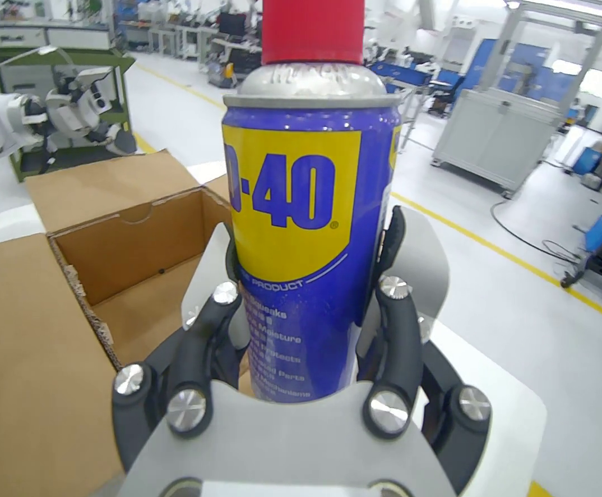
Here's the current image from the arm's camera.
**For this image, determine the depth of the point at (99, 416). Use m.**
about 0.200 meters

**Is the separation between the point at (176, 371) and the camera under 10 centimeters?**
yep

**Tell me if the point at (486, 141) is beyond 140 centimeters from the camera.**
yep

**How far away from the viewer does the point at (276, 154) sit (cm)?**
about 7.4 centimeters

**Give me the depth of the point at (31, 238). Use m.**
about 0.311 meters

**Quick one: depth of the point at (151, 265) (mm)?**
about 474 millimeters

